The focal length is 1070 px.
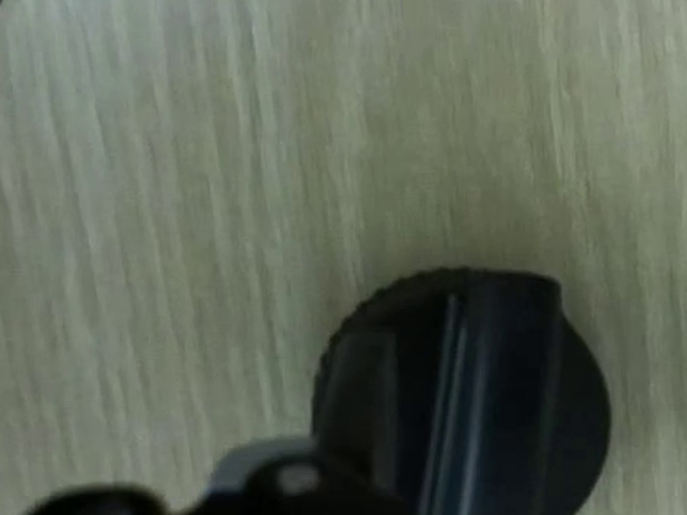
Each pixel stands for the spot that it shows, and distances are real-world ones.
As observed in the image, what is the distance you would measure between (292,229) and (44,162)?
0.178 feet

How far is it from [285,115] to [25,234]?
6.2 centimetres

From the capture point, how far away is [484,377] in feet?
0.651

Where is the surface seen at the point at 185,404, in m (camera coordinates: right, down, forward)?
(-0.036, 0.034, 0.253)

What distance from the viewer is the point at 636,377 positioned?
25.3 centimetres

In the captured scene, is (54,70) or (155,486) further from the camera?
(155,486)

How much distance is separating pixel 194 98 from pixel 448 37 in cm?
5.6

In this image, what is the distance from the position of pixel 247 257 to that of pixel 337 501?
0.136 meters

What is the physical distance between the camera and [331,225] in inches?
9.57

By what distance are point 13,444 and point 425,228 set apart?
4.15 inches

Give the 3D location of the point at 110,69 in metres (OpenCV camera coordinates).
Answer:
(-0.049, -0.040, 0.235)

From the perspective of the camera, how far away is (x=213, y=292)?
0.809ft

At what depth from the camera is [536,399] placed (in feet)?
0.667

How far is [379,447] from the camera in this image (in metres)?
0.131

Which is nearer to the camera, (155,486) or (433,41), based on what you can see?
(433,41)

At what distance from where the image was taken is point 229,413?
0.254 metres

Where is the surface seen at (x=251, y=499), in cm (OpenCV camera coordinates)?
(-0.9, 2.5, 11.5)

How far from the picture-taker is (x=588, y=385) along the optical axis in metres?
0.229

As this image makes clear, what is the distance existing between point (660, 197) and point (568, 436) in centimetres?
6.1

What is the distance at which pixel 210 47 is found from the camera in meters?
0.234
